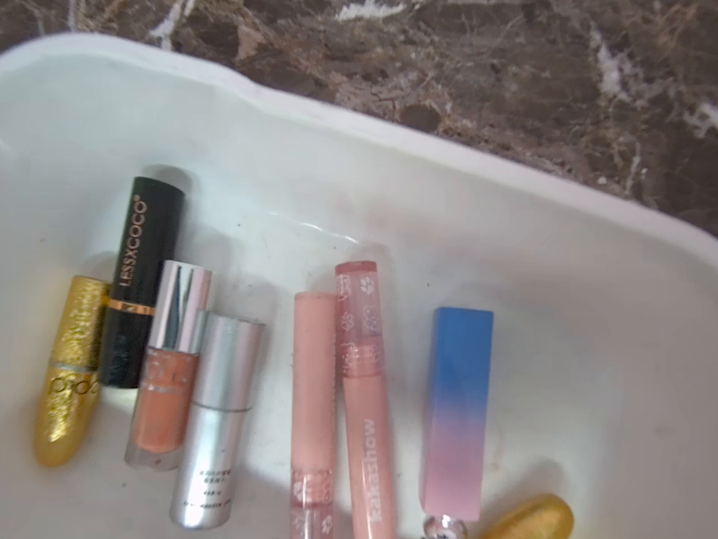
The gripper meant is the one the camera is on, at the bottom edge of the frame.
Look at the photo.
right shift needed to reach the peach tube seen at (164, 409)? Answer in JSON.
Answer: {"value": false}
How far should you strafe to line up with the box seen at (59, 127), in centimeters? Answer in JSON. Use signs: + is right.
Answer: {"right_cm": -9.8}
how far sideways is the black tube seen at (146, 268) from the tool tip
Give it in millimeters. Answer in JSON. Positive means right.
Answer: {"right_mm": -81}
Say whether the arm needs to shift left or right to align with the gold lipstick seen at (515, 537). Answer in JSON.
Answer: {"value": "right"}
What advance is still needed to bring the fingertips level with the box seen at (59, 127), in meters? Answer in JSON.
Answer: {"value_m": 0.075}
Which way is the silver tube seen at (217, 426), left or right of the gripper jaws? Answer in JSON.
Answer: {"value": "left"}
